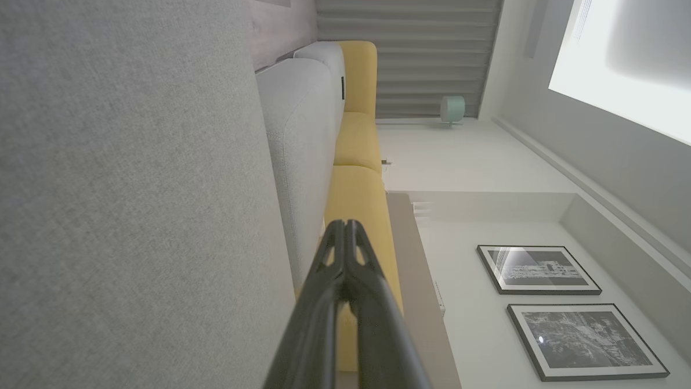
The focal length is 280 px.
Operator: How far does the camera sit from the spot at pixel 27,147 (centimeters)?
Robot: 10 centimetres
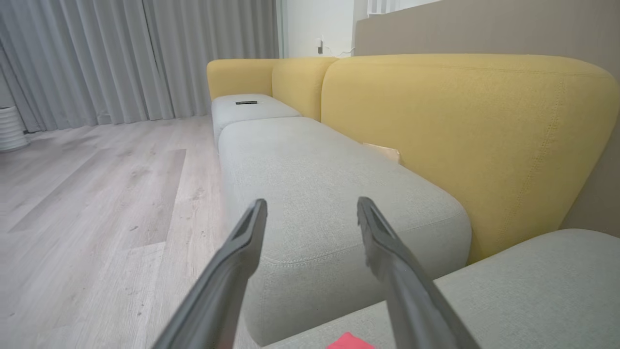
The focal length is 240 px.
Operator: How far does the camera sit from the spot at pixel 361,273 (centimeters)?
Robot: 46 centimetres
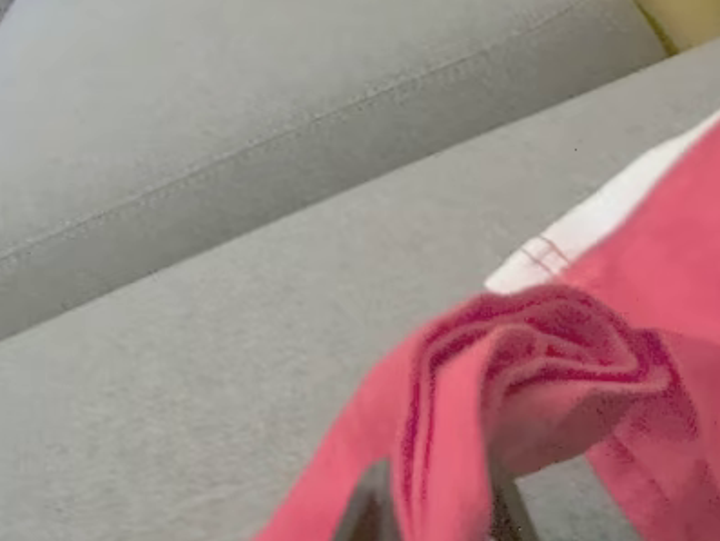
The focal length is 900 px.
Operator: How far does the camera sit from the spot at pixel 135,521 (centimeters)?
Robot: 22 centimetres
